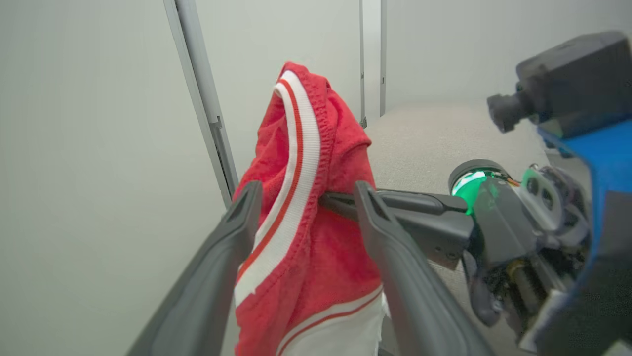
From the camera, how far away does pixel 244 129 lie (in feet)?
2.416

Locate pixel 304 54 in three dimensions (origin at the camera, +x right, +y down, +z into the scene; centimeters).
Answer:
(-3.7, -44.9, 94.7)

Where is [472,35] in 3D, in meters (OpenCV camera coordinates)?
(0.719, -0.605, 1.071)

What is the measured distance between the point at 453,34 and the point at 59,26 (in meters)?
1.364

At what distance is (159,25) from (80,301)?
1.840 ft

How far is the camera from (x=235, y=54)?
67.1 cm

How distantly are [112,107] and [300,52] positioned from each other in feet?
2.209

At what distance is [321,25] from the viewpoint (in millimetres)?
1026

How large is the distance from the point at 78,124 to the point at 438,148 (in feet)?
2.475

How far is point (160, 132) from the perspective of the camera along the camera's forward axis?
0.523m

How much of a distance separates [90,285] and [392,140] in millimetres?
773

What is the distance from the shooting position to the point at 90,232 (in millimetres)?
431

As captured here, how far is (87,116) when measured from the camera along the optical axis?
409 millimetres

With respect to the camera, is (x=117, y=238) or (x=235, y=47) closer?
(x=117, y=238)

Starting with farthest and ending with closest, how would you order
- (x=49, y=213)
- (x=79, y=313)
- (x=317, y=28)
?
(x=317, y=28) → (x=79, y=313) → (x=49, y=213)

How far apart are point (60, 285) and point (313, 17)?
1.086 m

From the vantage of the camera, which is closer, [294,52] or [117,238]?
[117,238]

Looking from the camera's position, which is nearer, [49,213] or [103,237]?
[49,213]

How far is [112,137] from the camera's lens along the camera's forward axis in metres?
0.447

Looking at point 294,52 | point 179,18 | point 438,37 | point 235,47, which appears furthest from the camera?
point 438,37

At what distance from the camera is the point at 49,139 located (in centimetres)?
36.9

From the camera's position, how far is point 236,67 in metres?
0.678

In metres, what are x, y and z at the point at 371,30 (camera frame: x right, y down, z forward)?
(0.325, -0.789, 1.365)
